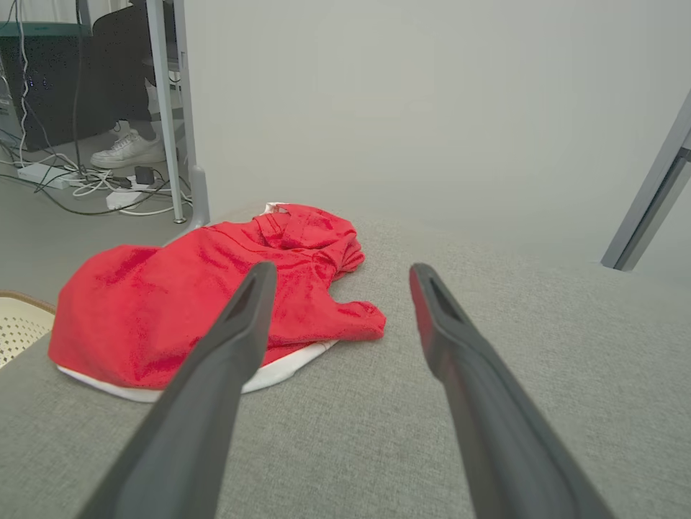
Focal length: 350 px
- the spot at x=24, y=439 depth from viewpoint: 202 millimetres.
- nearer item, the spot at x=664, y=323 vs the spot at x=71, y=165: The spot at x=664, y=323.
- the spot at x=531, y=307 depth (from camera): 332 millimetres.
